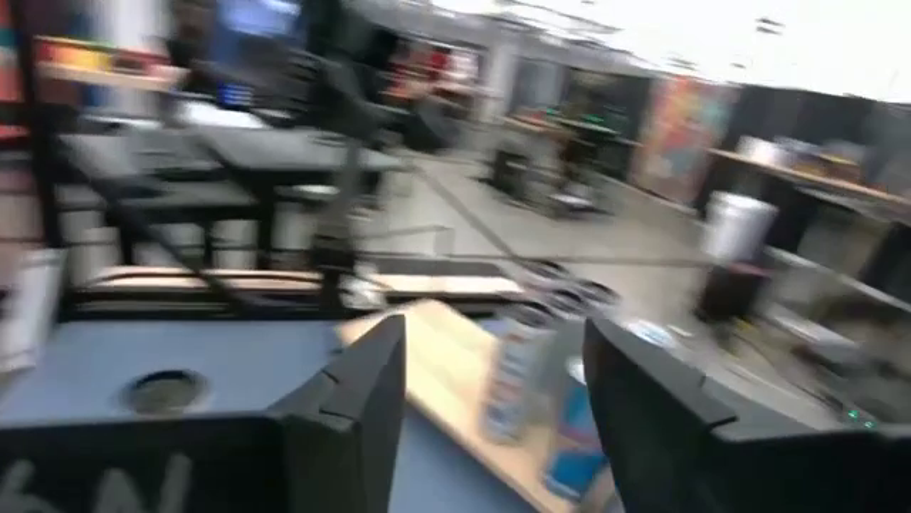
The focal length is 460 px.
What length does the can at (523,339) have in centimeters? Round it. 16
